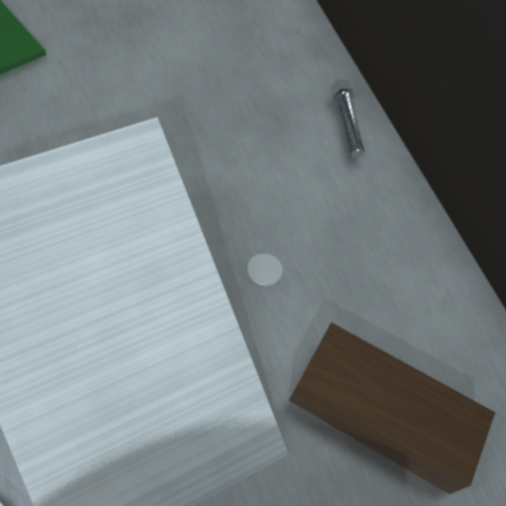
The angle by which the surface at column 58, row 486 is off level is 29 degrees.
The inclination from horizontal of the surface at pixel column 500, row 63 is 90 degrees.
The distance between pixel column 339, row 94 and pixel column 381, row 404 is 25 cm.
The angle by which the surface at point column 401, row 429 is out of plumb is 90 degrees.
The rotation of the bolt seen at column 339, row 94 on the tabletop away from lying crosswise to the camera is 84 degrees.
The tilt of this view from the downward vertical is 31 degrees.
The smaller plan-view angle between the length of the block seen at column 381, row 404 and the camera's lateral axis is 29 degrees.
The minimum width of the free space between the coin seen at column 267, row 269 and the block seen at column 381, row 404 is 5 cm.
